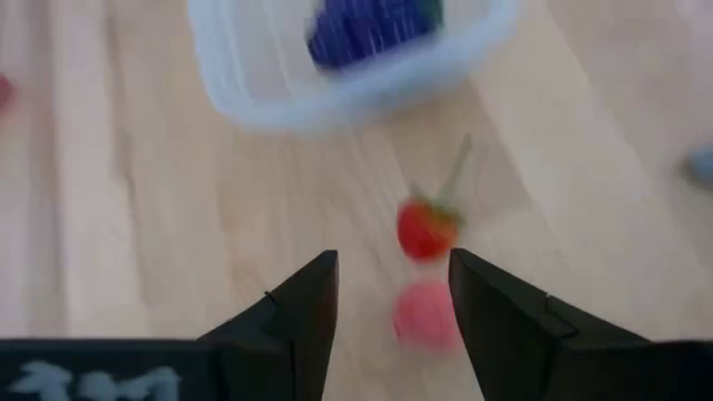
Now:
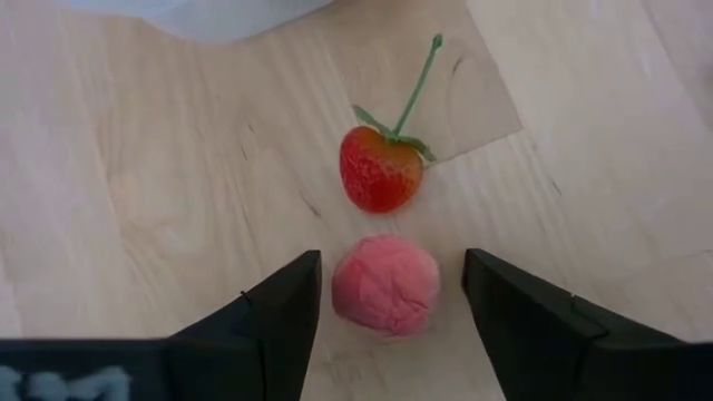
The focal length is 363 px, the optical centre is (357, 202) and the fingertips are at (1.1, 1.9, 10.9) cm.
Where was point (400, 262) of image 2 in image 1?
[437, 299]
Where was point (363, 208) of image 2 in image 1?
[412, 259]
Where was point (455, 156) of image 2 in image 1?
[482, 224]
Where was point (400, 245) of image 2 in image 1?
[441, 285]
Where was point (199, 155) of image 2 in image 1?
[292, 216]
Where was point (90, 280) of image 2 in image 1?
[205, 304]
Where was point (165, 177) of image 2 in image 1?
[266, 231]
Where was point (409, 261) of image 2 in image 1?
[444, 299]
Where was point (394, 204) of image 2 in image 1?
[436, 256]
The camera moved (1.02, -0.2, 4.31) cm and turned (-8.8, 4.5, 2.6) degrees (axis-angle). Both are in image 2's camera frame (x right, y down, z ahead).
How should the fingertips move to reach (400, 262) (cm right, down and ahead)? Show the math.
In image 1: (437, 299)
Lens distortion: small
Corrected for the turn = (437, 299) rotated by (8.8, -4.5, -2.6) degrees = (409, 237)
Shift in y = 237 - 262 = -25 px
Pixels from centre = 237 - 202 = 35 px
Depth = (focal length * move down - pixels from centre * move ahead) / shift = (363 * (-0.2) - 35 * 4.31) / (-25) = (-72.6 - 150.85) / (-25) = -223.45 / (-25) = 8.9 cm
Right of the camera = (x - centre x) * depth / focal length = (400 - 357) * 8.9 / 363 = 1.1 cm
Down from the camera = (y - centre y) * depth / focal length = (262 - 202) * 8.9 / 363 = 1.5 cm
Offset = (right, down, depth) - fingertips = (1.1, 1.5, 8.9) - (1.1, 1.9, 10.9) = (0.0, -0.4, -2.0) cm
Is that point where the fingertips would close? maybe
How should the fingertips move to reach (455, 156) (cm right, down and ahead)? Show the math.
In image 1: (482, 224)
Lens distortion: small
Corrected for the turn = (482, 224) rotated by (8.8, -4.5, -2.6) degrees = (451, 163)
Shift in y = 163 - 156 = 7 px, too small to triangulate
Depth ~ 11.0 cm
Right of the camera = (x - centre x) * depth / focal length = (455 - 357) * 11.0 / 363 = 3.0 cm
Down from the camera = (y - centre y) * depth / focal length = (156 - 202) * 11.0 / 363 = -1.4 cm
Offset = (right, down, depth) - fingertips = (3.0, -1.4, 11.0) - (1.1, 1.9, 10.9) = (1.9, -3.3, 0.1) cm
Is that point where the fingertips would close? no
